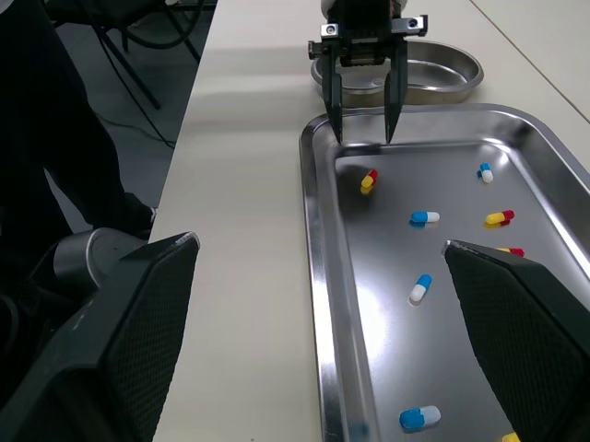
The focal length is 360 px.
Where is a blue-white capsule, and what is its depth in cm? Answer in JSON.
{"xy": [420, 287], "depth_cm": 22.5}
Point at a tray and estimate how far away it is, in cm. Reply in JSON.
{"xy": [394, 356], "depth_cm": 20.3}
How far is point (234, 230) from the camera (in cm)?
26.9
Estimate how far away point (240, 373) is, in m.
0.202
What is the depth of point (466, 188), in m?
0.285
